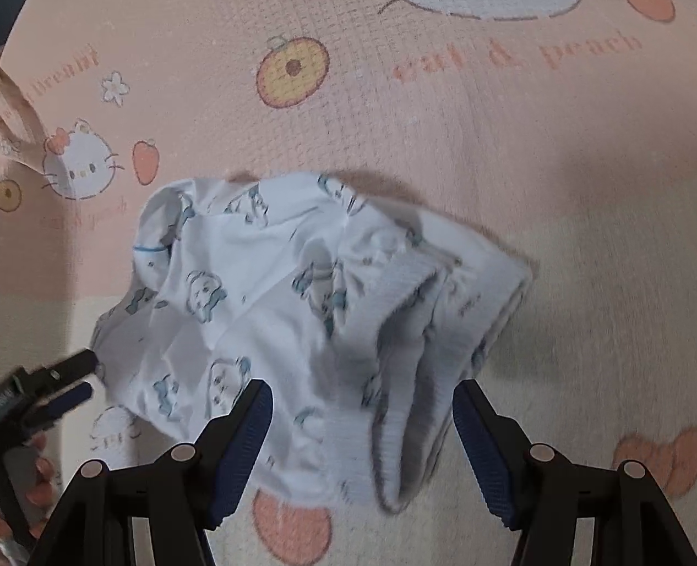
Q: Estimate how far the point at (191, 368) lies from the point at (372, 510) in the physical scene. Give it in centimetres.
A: 18 centimetres.
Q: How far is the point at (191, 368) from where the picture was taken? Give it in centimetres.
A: 25 centimetres.
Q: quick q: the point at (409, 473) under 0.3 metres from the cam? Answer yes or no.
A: Yes.
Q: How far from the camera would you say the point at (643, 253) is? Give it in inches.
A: 5 inches.
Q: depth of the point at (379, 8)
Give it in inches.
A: 10 inches.
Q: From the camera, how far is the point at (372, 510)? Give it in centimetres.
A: 16 centimetres.
